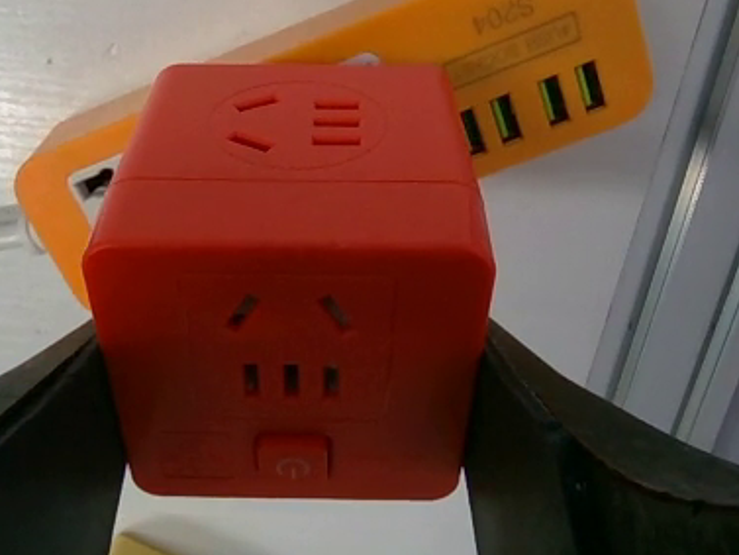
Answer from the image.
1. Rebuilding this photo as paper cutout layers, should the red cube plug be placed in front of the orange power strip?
yes
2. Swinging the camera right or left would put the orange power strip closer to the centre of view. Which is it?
right
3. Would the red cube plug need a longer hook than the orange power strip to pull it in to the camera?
no
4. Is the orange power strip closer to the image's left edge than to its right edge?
no
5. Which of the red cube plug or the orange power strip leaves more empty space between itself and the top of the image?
the red cube plug
